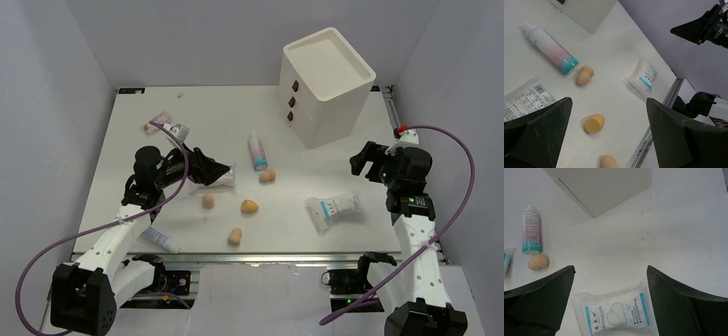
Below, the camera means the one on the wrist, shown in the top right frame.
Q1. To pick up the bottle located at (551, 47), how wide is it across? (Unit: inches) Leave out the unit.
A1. 1.7

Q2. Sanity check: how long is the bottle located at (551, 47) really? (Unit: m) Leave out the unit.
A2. 0.160

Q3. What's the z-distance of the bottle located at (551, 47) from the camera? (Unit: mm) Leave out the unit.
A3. 328

